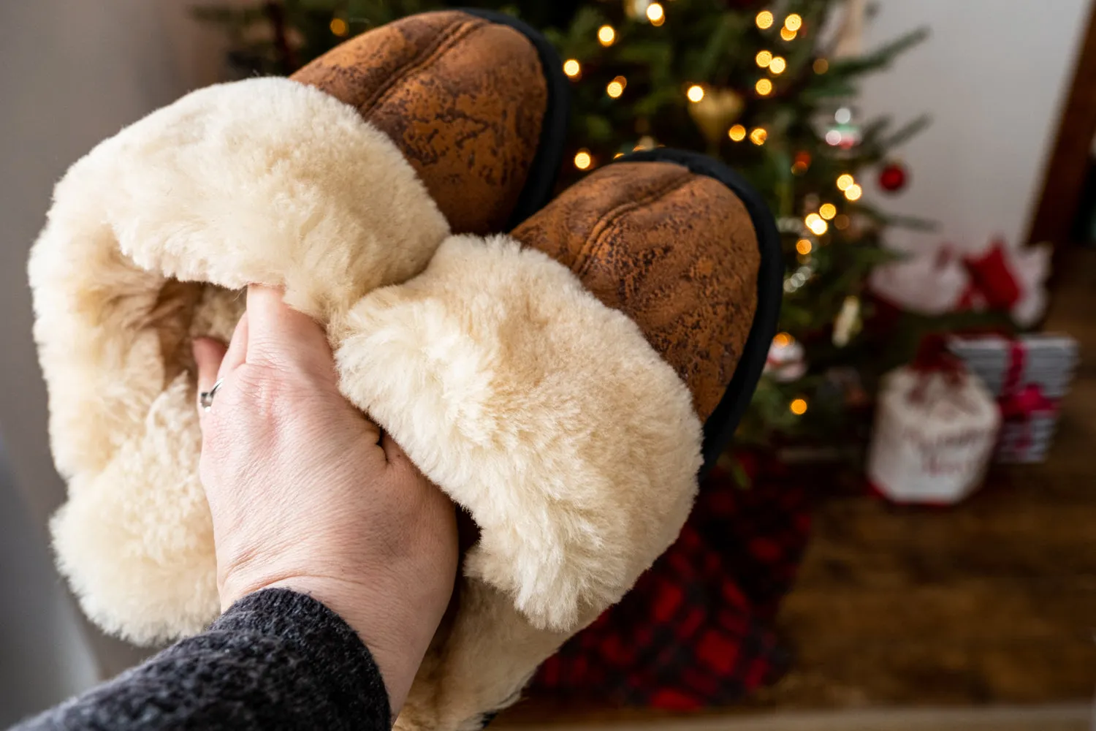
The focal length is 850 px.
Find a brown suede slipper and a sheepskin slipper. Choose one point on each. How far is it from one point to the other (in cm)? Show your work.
Brown suede slipper: pixel (676, 269), depth ≈ 31.2 cm
Sheepskin slipper: pixel (459, 109), depth ≈ 32.6 cm
Gap in the image plane ≈ 10.3 cm
Depth gap = 32.6 − 31.2 = 1.4 cm
Total distance = √(gap in the image plane² + depth gap²) = √(10.3² + 1.4²) = 10.4 cm
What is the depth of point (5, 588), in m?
0.336
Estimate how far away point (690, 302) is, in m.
0.310
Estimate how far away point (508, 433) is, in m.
0.259
